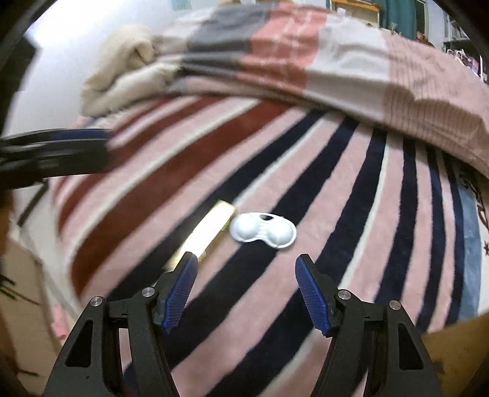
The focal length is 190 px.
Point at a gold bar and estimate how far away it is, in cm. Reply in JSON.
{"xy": [204, 235], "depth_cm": 17.0}
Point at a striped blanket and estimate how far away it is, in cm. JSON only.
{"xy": [351, 189], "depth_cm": 20.5}
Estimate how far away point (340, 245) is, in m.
0.17
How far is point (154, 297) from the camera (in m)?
0.07
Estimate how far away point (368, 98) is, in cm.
24.3
